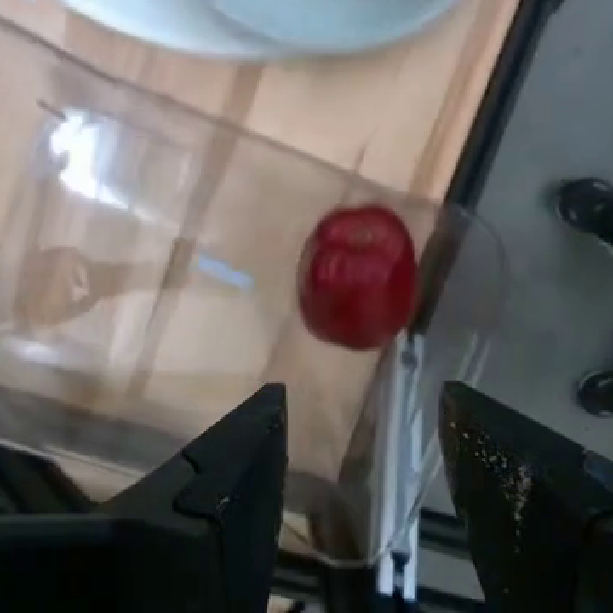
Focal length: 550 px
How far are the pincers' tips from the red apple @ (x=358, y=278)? Around 160 millimeters to the red apple @ (x=358, y=278).
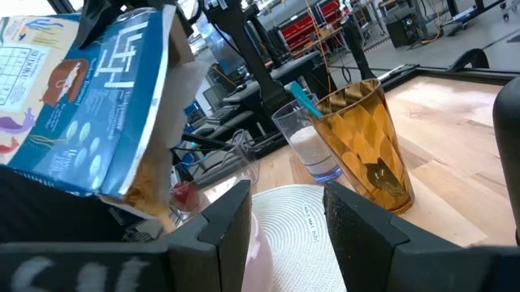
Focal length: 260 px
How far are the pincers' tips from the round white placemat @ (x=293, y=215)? Around 344 millimeters to the round white placemat @ (x=293, y=215).
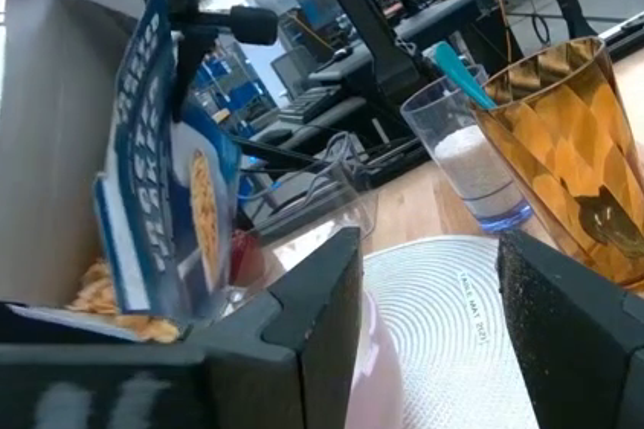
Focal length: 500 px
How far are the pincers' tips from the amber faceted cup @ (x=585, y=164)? Around 211 millimeters to the amber faceted cup @ (x=585, y=164).
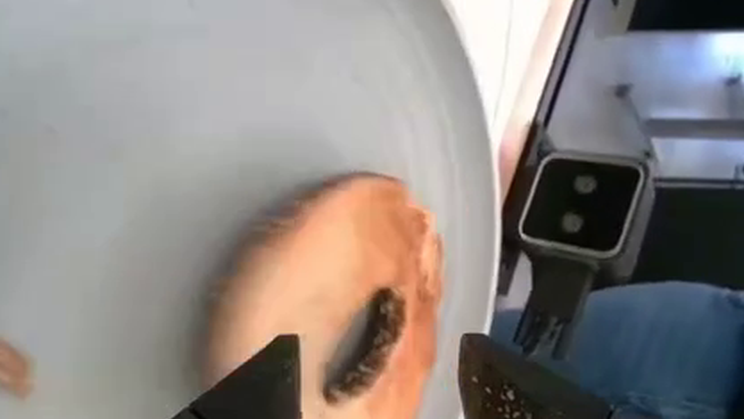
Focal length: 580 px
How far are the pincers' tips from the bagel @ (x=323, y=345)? Around 46 millimeters to the bagel @ (x=323, y=345).
